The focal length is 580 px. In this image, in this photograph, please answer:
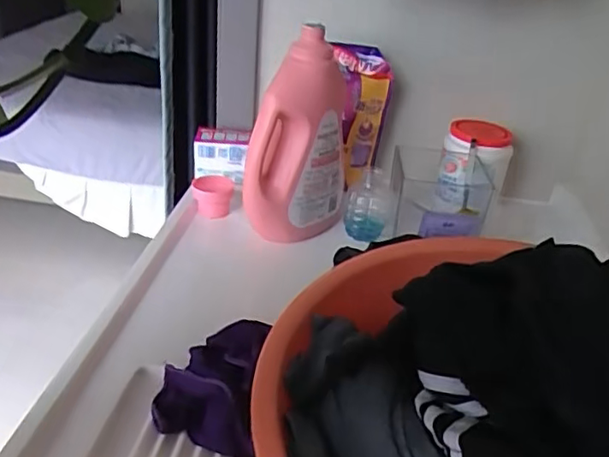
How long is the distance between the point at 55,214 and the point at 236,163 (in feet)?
5.111

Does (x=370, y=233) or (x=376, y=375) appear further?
(x=370, y=233)

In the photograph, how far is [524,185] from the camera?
1092 millimetres

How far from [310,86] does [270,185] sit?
130mm

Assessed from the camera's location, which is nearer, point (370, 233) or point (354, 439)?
point (354, 439)

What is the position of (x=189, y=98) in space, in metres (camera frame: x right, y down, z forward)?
(-0.231, -0.260, 1.170)

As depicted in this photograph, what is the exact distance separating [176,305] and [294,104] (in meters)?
0.454

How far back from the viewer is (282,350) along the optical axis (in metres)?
0.458

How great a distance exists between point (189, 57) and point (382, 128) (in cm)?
44.1

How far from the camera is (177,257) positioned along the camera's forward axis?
94.6 cm

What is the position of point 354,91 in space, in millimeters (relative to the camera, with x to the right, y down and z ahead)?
(70, -192, 814)

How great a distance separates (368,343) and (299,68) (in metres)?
0.356

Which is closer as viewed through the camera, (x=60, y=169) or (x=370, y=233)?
(x=370, y=233)

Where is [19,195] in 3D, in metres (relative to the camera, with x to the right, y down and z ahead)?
(-1.024, -0.118, 2.091)

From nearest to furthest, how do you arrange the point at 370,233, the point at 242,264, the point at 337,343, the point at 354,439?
the point at 354,439 < the point at 337,343 < the point at 370,233 < the point at 242,264

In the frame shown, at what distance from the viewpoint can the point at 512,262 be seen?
0.426m

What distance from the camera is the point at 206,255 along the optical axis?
0.921 m

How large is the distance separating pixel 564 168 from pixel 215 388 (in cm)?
79.0

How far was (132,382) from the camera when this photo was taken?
0.570 m

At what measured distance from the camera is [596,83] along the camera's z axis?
82.0cm

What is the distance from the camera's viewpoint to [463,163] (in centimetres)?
81.6

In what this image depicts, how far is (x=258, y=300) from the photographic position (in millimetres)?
927

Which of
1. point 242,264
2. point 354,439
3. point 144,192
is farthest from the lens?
point 144,192
